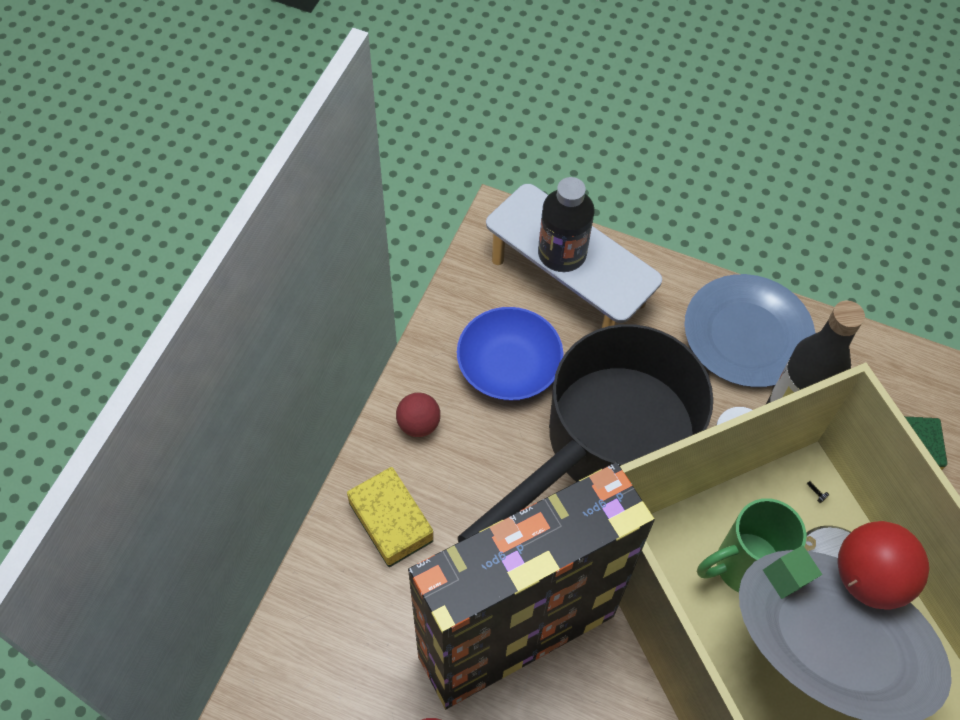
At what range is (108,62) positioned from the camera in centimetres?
238.7

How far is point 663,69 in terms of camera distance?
2.41 metres

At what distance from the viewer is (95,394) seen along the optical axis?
6.597ft

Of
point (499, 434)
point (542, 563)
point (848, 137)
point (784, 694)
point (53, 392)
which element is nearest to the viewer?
point (542, 563)

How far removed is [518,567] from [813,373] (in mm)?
422

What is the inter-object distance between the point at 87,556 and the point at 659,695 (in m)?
0.58

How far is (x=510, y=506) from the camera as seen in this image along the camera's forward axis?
1122mm

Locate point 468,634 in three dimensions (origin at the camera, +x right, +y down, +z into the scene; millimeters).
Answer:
(-9, 226, 938)

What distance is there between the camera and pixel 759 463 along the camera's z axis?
1258 mm

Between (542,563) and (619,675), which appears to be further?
(619,675)

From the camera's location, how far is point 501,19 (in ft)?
8.10

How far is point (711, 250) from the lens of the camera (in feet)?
7.17

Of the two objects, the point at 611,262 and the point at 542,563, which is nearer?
the point at 542,563

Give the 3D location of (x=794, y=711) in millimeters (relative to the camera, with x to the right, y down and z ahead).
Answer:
(315, 352, 1140)

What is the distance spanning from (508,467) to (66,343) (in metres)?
1.12

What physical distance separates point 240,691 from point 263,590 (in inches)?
23.35

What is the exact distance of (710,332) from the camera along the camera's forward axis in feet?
4.43
